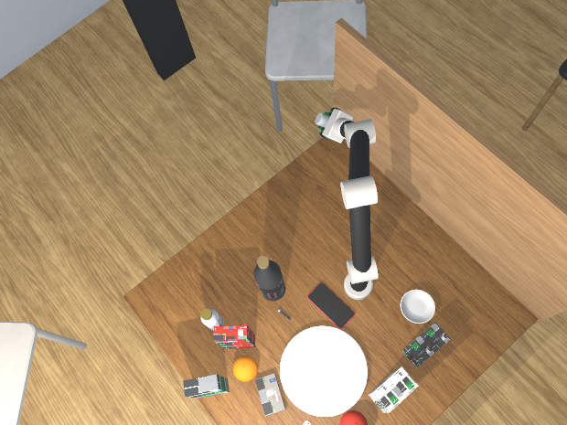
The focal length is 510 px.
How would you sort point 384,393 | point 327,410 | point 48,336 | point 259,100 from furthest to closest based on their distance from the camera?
point 259,100
point 48,336
point 327,410
point 384,393

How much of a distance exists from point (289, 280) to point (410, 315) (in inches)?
14.81

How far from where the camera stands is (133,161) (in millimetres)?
2627

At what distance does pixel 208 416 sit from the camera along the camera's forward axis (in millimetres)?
2147

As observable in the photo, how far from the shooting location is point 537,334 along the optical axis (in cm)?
217.5

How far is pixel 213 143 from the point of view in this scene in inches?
103.59

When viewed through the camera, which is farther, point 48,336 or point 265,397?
point 48,336

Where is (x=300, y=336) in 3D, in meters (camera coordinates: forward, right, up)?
(1.513, 0.050, -0.366)

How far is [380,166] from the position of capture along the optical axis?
66.49 inches

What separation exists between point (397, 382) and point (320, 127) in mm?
763

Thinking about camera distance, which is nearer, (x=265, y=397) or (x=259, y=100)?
(x=265, y=397)

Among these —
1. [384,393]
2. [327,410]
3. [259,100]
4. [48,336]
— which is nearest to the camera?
[384,393]

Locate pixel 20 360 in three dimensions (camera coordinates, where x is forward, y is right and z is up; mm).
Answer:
(1827, -938, -528)

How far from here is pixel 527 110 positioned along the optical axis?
8.447 ft

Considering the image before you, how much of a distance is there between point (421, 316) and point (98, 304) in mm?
1515

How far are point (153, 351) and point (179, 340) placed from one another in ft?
2.593

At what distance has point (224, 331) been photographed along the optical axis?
1.372m

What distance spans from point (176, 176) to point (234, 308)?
1173 mm

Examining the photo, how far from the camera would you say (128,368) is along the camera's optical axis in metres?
2.242

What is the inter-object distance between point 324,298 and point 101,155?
5.316ft

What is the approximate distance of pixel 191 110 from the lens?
2.717 m

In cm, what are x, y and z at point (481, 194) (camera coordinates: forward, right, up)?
(130.4, 50.1, 4.6)
